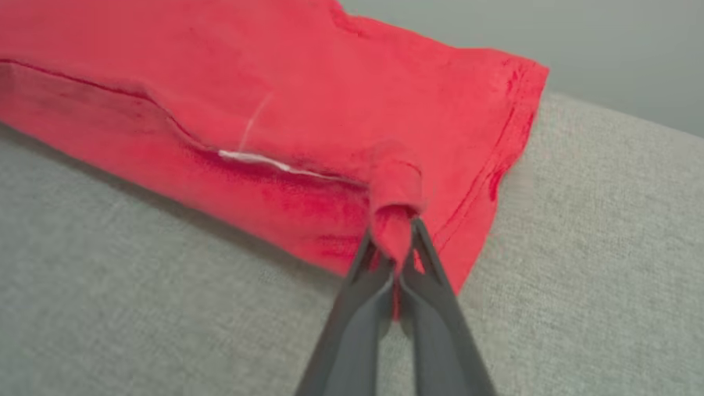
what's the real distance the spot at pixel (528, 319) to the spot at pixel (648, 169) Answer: 5.1 inches
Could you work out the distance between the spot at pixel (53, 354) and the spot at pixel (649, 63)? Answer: 18.3 inches
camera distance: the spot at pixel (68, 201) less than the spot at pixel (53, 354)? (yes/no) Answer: no
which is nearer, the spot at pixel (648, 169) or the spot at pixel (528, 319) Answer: the spot at pixel (528, 319)
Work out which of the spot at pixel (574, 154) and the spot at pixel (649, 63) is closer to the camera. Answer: the spot at pixel (574, 154)
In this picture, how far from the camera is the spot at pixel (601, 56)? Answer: 13.5 inches
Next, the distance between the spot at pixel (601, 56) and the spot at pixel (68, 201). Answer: 16.7 inches
